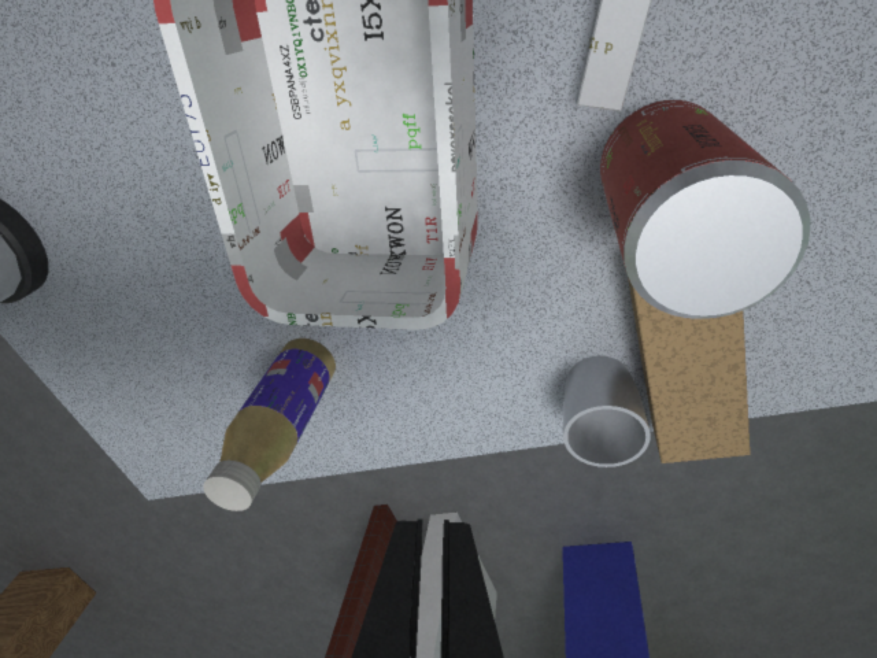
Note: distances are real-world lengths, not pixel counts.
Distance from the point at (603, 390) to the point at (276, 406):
21.4 centimetres
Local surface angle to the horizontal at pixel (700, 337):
0 deg
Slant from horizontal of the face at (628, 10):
0 deg
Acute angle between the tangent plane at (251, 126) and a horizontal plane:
90 deg
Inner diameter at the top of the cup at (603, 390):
4.8 centimetres
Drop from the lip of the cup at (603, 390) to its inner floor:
5.7 centimetres
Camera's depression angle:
56 deg
